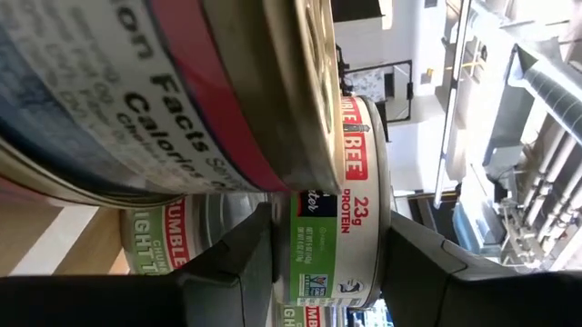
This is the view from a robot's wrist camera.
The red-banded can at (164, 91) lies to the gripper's left.
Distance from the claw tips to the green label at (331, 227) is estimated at 1 in.
